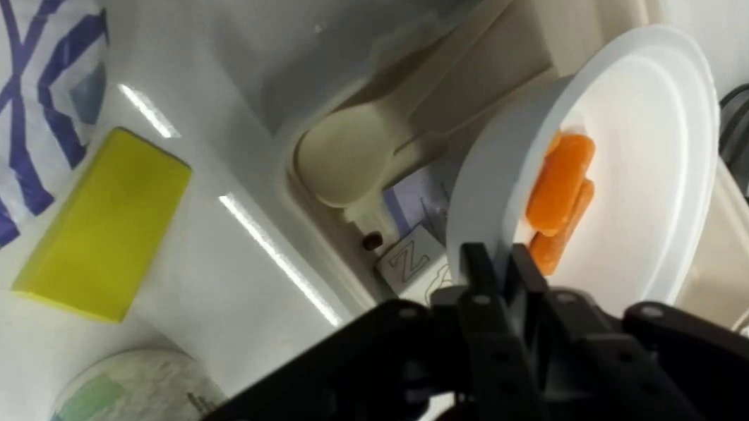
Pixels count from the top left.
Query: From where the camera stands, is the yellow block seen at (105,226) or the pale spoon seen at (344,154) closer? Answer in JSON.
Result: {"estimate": "yellow block"}
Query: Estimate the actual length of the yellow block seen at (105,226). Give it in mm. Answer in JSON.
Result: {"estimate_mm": 61}
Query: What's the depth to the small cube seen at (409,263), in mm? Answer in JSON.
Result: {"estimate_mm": 242}
